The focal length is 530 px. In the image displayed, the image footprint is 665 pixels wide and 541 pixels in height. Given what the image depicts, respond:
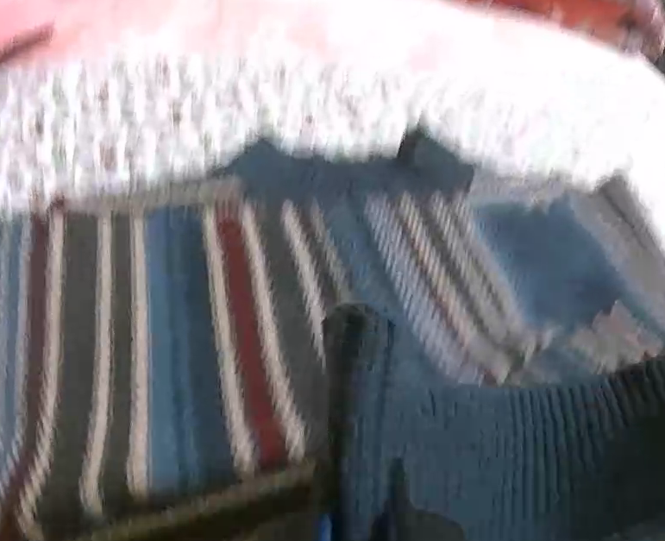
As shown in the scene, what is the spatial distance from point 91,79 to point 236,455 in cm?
31.2

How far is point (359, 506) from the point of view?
0.338 feet

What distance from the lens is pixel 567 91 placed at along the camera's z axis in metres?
0.62

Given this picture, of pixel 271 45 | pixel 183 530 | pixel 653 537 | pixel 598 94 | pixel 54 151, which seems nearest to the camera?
pixel 653 537

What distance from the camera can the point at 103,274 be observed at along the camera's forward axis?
0.843ft

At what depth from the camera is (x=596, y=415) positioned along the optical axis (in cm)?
15.7

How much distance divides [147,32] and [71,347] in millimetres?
329

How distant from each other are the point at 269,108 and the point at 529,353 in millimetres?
260

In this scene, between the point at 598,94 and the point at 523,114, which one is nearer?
the point at 523,114

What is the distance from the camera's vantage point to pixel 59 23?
412mm

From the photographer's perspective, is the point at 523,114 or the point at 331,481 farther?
the point at 523,114

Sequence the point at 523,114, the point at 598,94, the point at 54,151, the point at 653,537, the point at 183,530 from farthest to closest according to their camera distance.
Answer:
the point at 598,94, the point at 523,114, the point at 54,151, the point at 183,530, the point at 653,537

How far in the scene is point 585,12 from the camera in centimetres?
78.0

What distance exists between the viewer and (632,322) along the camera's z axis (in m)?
0.35

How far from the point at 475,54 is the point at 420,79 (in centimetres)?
13.9

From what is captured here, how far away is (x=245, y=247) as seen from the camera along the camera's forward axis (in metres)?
0.29

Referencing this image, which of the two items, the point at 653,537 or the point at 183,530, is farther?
the point at 183,530

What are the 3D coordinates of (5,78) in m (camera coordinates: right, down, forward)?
(-0.258, -0.162, 0.346)

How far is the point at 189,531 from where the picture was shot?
0.651ft

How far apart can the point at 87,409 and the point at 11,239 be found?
10.3 cm

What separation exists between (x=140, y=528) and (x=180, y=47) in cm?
38.9

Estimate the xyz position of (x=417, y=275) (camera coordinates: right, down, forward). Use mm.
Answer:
(49, 3, 306)

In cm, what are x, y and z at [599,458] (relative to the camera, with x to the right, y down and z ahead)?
(8.6, 5.8, 14.7)
